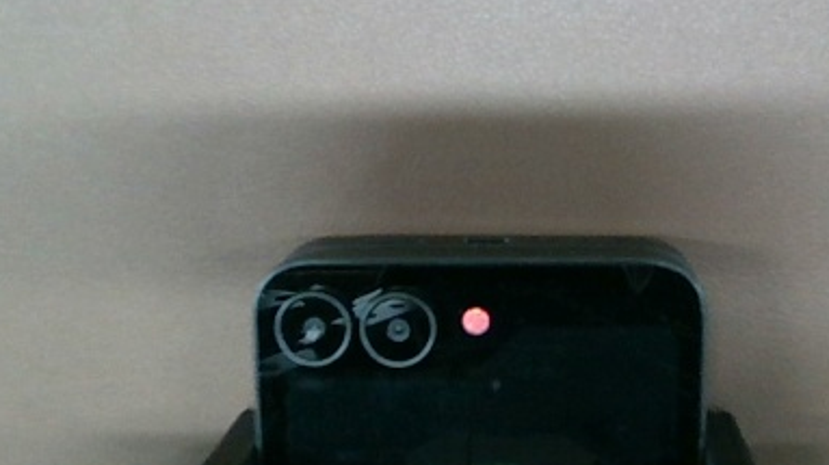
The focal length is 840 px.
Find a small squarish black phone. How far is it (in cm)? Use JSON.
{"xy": [481, 409], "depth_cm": 13.3}
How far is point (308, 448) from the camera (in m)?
0.134
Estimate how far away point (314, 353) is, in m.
0.133
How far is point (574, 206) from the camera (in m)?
0.144
